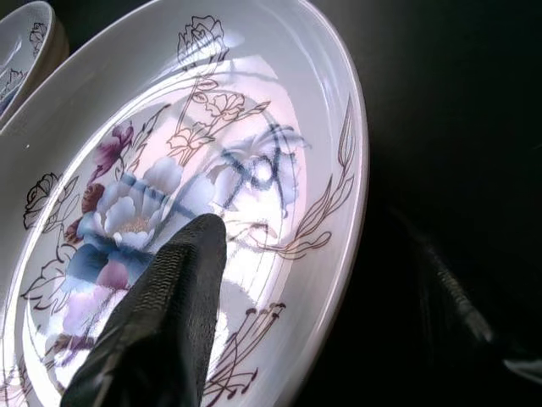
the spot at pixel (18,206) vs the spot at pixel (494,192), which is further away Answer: The spot at pixel (18,206).
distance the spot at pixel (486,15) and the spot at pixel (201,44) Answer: About 12.5 cm.
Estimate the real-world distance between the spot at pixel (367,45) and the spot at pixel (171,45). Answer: About 9.9 cm.
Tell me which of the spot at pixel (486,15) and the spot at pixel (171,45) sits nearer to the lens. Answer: The spot at pixel (486,15).
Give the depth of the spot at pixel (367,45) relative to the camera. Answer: About 14.5 cm.
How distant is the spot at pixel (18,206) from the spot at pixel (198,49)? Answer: About 12.3 cm.
